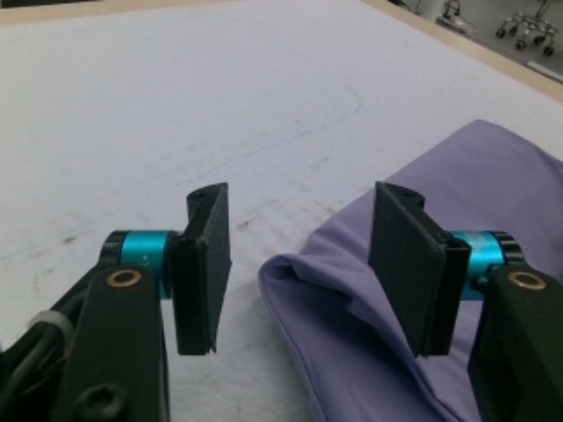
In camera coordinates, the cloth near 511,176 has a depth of 0.246 m.
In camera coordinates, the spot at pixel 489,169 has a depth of 0.246 m.
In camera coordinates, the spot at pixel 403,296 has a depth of 0.090 m.
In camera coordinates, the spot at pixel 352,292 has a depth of 0.146 m.
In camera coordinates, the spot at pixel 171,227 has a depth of 0.172 m.
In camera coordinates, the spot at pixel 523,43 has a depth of 2.732 m.
